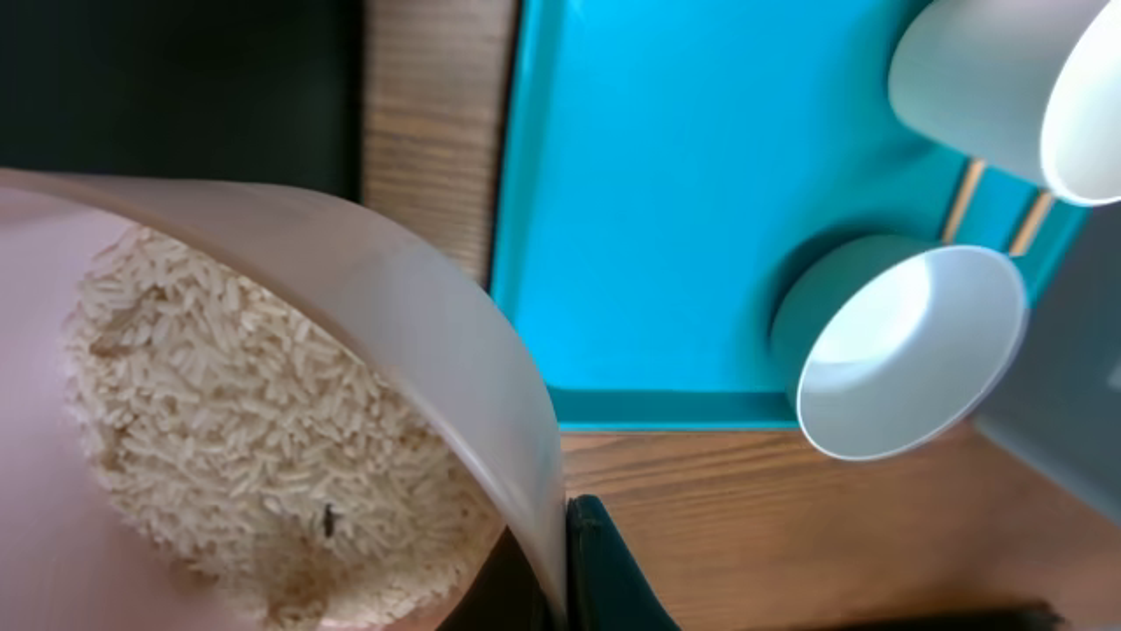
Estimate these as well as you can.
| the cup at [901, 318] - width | 5 inches |
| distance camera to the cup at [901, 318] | 12 inches |
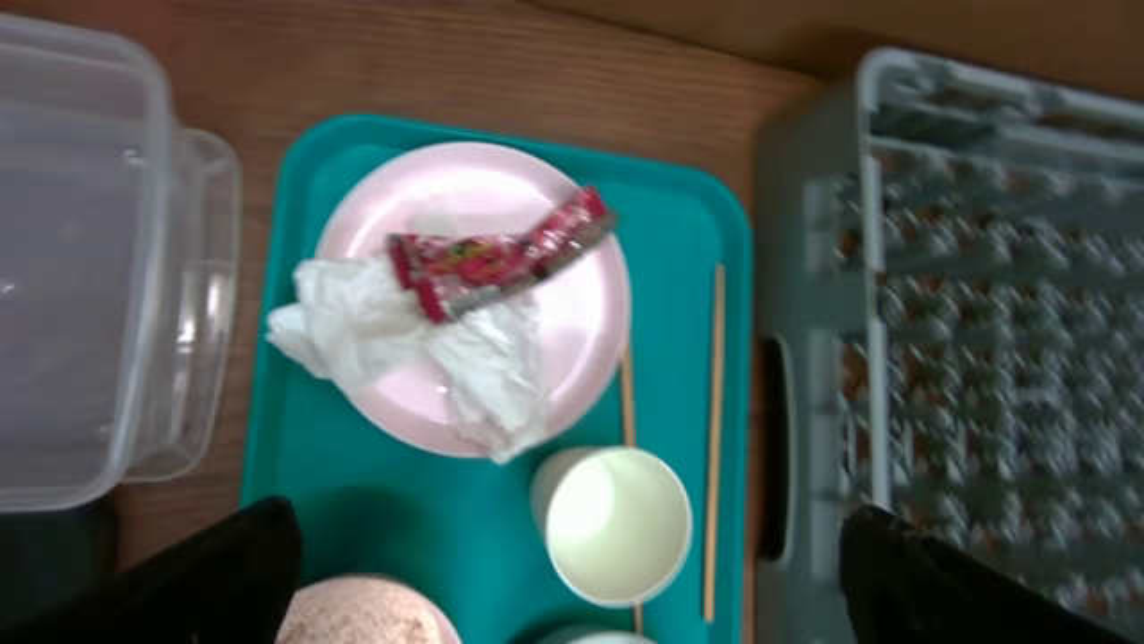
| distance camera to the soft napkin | 12 inches |
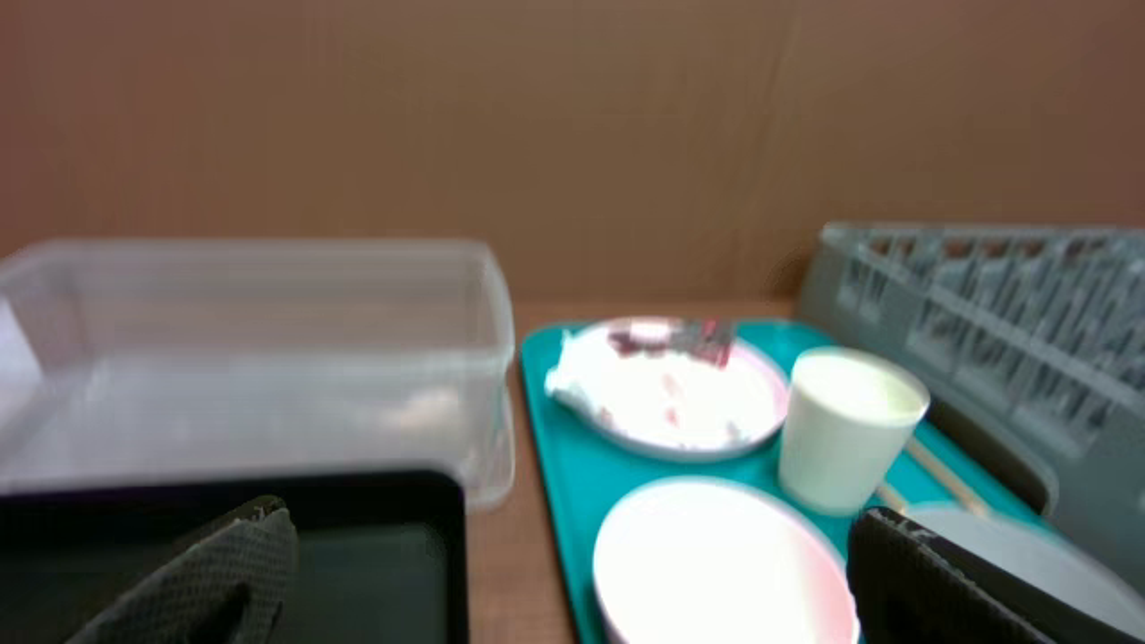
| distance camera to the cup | 14 inches |
